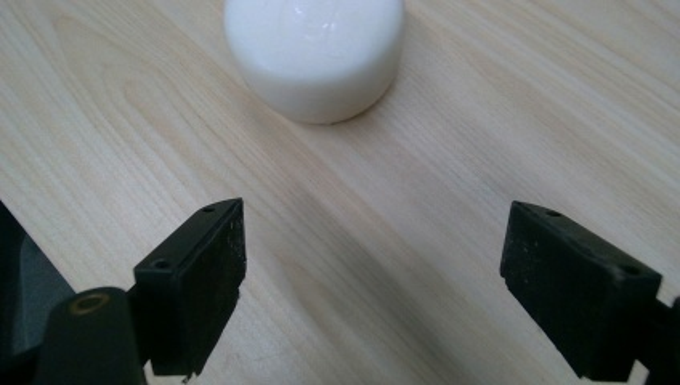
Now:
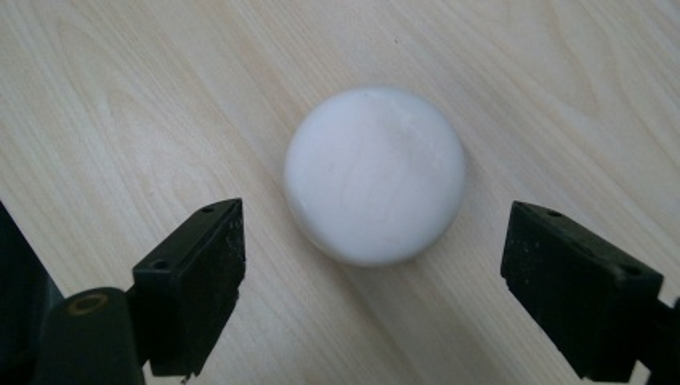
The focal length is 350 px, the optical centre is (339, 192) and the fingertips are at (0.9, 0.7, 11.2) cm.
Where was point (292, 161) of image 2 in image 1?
[230, 25]
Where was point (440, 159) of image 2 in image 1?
out of view
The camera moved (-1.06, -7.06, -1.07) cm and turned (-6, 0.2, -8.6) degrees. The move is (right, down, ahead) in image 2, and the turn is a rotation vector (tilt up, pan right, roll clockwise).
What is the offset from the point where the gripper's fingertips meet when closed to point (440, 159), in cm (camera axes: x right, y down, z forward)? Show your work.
Match in image 1: out of view, so can't triangulate
Depth ≈ 11.8 cm
Right of the camera = (x - centre x) * depth / focal length = (440 - 339) * 11.8 / 350 = 3.4 cm
Down from the camera = (y - centre y) * depth / focal length = (159 - 192) * 11.8 / 350 = -1.1 cm
From the fingertips = (right, down, depth) - fingertips = (3.4, -1.1, 11.8) - (0.9, 0.7, 11.2) = (2.5, -1.8, 0.6) cm
If I closed now, would that point be between the fingertips? maybe
